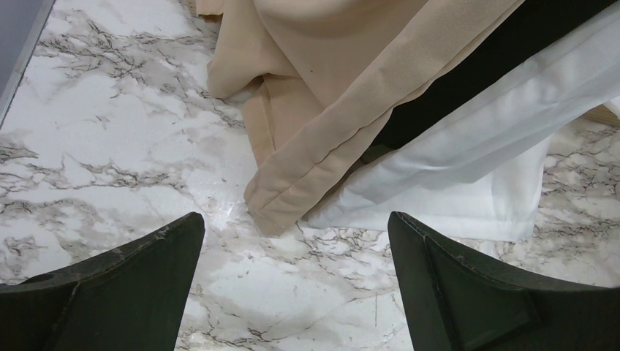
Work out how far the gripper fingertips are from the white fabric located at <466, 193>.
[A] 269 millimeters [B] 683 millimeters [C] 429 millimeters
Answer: [A] 269 millimeters
